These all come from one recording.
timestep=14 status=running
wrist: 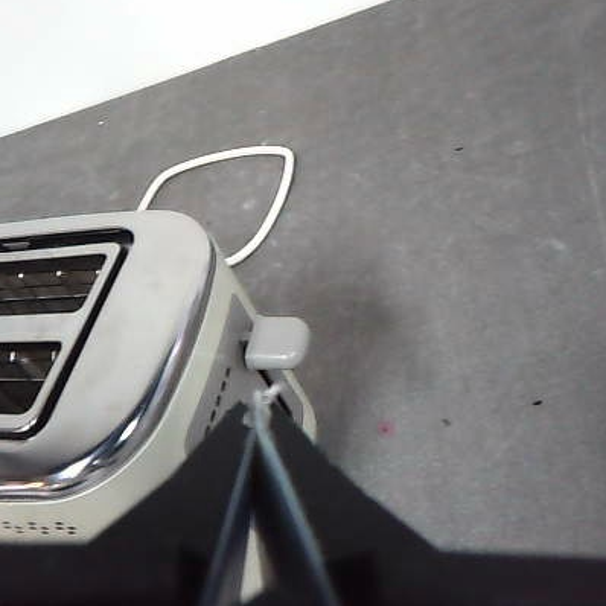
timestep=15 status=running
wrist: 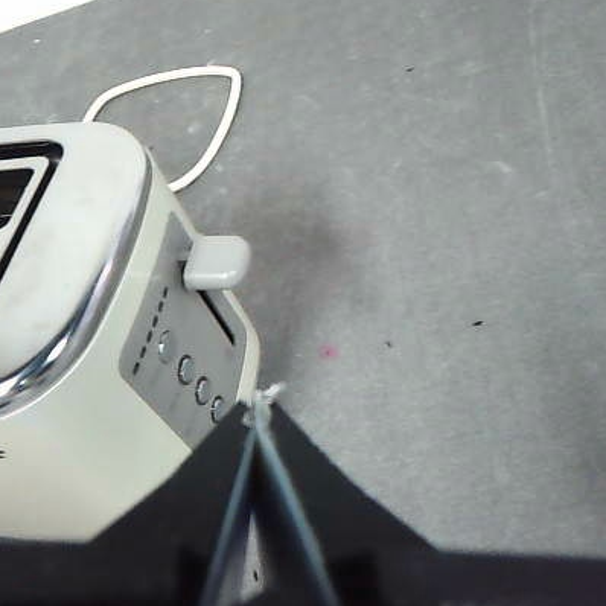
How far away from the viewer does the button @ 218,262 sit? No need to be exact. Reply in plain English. That's 31 centimetres.
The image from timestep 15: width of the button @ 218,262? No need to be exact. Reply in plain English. Best guess: 3 centimetres.
